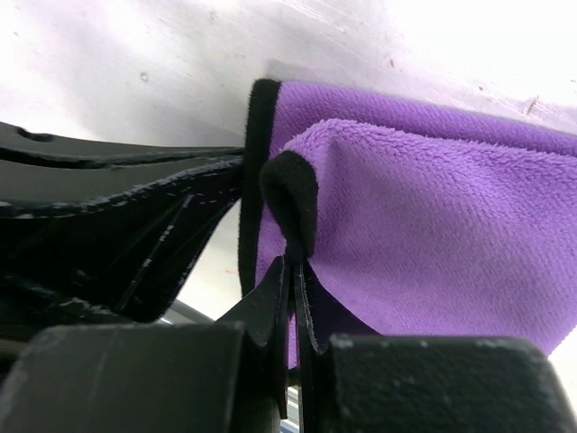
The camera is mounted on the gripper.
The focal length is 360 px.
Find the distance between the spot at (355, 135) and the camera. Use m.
The depth is 0.123 metres.
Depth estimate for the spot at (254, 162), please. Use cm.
I'd estimate 14.4 centimetres.
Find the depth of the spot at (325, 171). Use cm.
Somewhere near 13.0 centimetres.
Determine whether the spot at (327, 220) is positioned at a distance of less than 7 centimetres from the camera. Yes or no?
no
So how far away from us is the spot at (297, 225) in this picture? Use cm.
12.4 centimetres, roughly.
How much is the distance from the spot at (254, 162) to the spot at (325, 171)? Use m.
It's about 0.032 metres.
